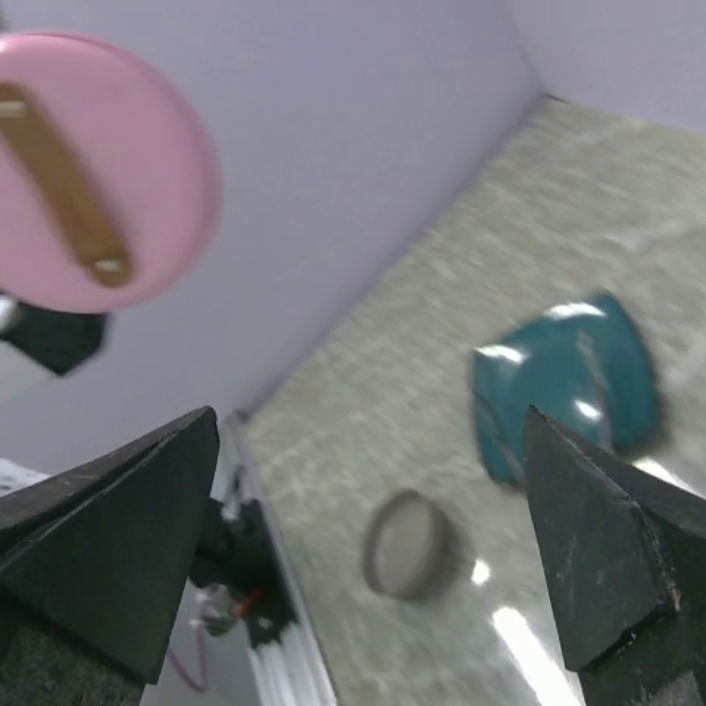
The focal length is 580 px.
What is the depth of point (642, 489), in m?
0.09
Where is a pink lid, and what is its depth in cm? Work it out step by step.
Position in the image: (143, 147)
Opposite edges: (54, 34), (76, 311)
Span in pixels = sqrt((76 - 54)^2 + (311 - 34)^2) = 278 px
Physical span: about 10.7 cm
Depth = focal length * physical span / span in pixels = 580 * 10.7 / 278 = 22.3 cm
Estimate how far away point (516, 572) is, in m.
0.53
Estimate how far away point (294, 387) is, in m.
0.90
